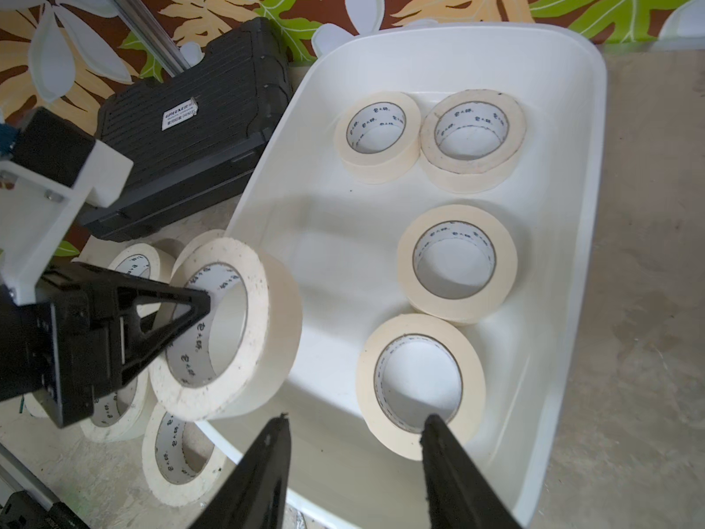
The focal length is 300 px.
Q1. How far back from the lens is the surface at (260,125)? [mm]
A1. The camera is 396mm from the surface at (260,125).

Q2. what depth is the surface at (315,464) at
[mm]
A2. Roughly 270mm.

Q3. How far is the surface at (260,125) to the surface at (96,224)? [mm]
A3. Looks like 299mm.

Q4. i need the depth for the surface at (167,214)
[mm]
A4. 469mm, roughly.

Q5. how far away is the surface at (85,454) from the camera in this shot
[mm]
A5. It's roughly 396mm from the lens.

